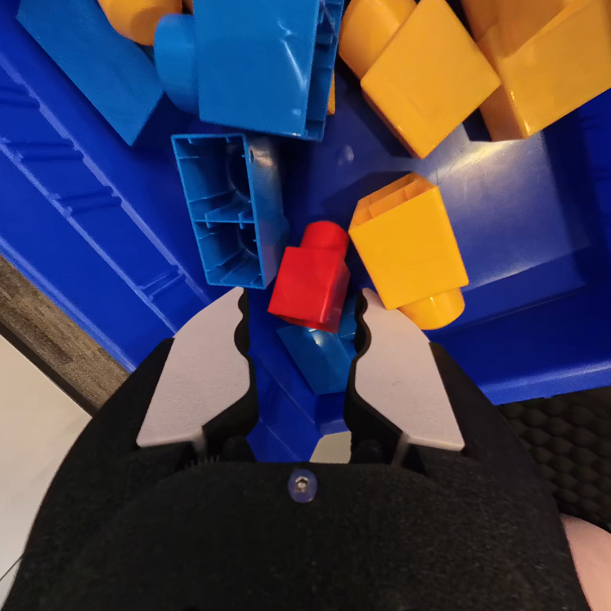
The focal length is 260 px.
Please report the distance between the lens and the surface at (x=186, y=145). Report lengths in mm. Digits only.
105
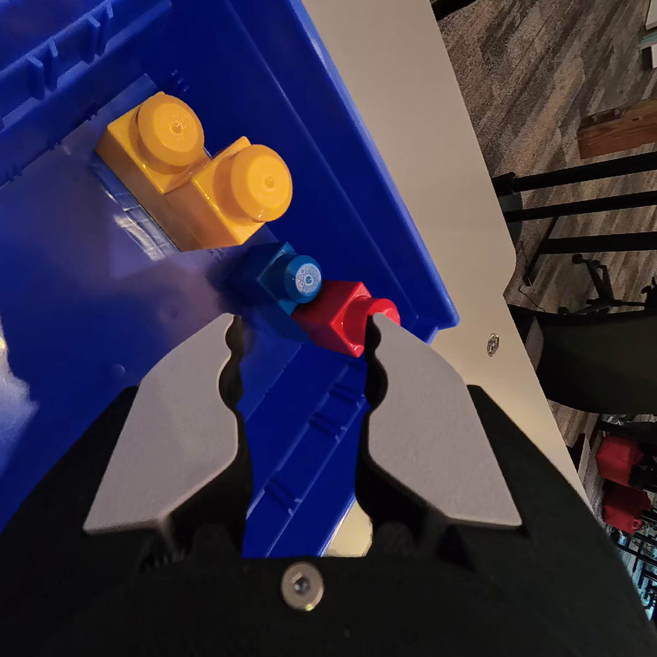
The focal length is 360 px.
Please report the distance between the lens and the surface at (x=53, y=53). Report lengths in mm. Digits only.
104
